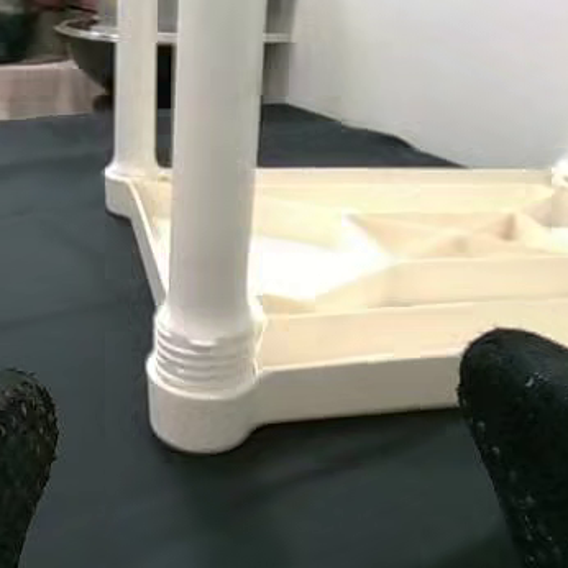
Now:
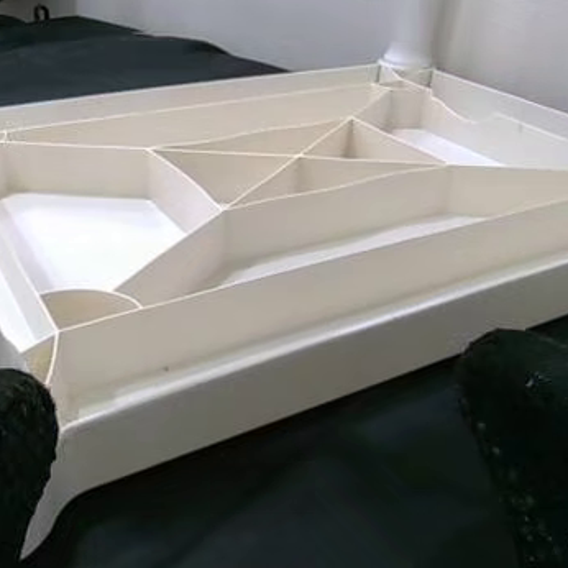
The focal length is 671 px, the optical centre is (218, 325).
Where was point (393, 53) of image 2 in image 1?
[565, 163]
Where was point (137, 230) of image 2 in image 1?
[323, 269]
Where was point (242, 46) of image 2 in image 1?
[427, 143]
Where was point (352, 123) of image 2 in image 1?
[514, 215]
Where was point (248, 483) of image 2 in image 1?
[385, 442]
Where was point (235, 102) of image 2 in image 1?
[416, 186]
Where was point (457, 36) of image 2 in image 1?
out of view
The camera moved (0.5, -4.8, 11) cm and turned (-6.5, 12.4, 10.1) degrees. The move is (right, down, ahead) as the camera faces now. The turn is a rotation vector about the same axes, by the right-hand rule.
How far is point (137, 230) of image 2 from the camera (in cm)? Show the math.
Same point in image 1: (323, 269)
Lens distortion: small
With the camera's turn undone = (323, 269) rotated by (6.5, -12.4, -10.1) degrees = (160, 187)
Shift in y = 187 − 230 = -43 px
Pixels from centre = 187 − 325 = -138 px
Depth = (focal length × move down − pixels from centre × move ahead) ÷ shift = (671 × (-4.8) − (-138) × 11) ÷ (-43) = (-3220.8 − (-1518)) ÷ (-43) = -1702.8 ÷ (-43) = 39.6 cm
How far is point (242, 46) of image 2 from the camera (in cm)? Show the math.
Same point in image 1: (427, 143)
Lens distortion: small
With the camera's turn undone = (427, 143) rotated by (6.5, -12.4, -10.1) degrees = (240, 45)
Shift in x = 240 − 242 = -2 px, too small to triangulate
Depth by eye ≈ 78.8 cm
